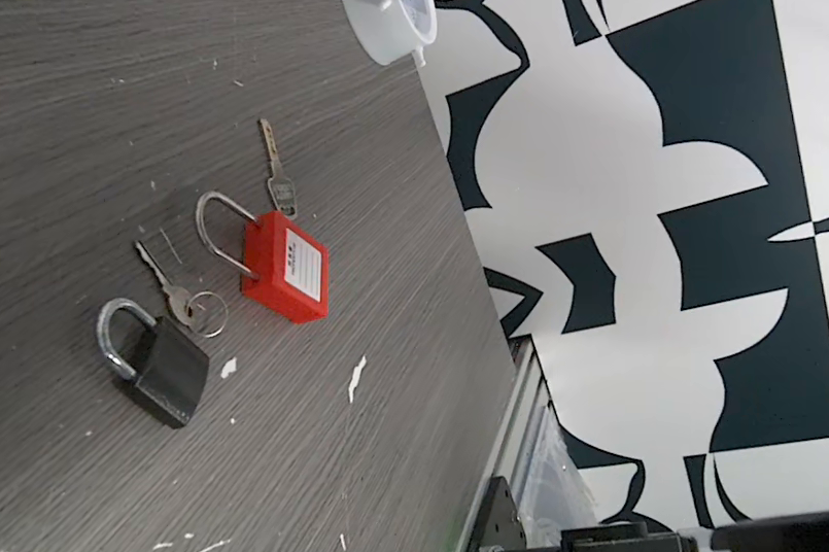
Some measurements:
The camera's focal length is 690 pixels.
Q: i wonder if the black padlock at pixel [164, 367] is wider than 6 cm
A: no
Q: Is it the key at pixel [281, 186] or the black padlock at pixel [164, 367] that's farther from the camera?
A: The more distant is the key.
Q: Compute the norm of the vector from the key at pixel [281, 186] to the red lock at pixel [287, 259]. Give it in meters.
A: I'd say 0.059 m.
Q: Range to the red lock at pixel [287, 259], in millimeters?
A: Depth: 338 mm.
